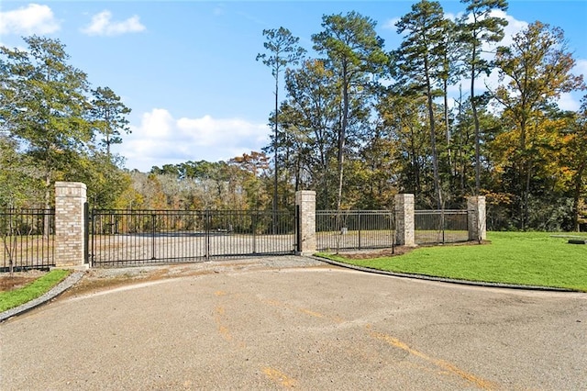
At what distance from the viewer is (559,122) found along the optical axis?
79.9ft

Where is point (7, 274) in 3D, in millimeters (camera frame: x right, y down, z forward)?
(-7115, 1976, 8516)

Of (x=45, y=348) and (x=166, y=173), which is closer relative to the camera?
(x=45, y=348)

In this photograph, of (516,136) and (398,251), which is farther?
(516,136)

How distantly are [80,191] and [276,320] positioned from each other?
7.40 meters

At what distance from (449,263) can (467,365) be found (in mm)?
7197

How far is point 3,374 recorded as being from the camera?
11.7 feet

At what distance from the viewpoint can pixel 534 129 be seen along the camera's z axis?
25703 mm

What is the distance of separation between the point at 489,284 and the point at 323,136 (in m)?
24.7

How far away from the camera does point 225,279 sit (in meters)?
8.42

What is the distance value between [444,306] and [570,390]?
298cm

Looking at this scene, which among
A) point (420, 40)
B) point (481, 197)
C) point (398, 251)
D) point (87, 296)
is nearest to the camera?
point (87, 296)

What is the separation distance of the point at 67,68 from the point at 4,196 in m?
13.1

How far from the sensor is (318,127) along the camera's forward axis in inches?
1228

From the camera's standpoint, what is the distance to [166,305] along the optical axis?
6113 millimetres

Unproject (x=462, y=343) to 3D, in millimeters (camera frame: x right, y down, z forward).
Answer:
(2152, 1883, 4348)

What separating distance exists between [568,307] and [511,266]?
3.78 m

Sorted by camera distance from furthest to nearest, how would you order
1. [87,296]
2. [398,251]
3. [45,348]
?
[398,251] → [87,296] → [45,348]

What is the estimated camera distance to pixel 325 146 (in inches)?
1240

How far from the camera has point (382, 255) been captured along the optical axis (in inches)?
491

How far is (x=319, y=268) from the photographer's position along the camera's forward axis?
1045cm

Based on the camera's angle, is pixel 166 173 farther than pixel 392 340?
Yes

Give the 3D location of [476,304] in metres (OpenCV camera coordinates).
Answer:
(3.39, 2.01, 6.33)
